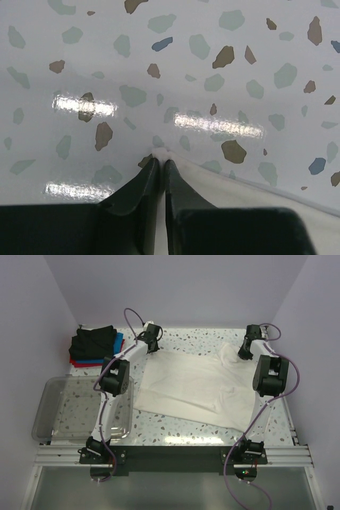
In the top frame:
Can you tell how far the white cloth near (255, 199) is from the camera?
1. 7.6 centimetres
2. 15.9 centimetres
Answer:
2
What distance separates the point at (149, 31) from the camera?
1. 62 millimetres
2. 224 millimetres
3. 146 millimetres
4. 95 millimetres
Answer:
3
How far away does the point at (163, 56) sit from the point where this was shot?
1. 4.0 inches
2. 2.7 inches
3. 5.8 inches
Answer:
3
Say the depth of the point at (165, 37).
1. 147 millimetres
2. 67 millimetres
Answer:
1
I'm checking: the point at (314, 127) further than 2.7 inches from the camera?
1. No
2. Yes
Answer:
2
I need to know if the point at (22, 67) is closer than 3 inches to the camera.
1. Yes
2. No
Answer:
2
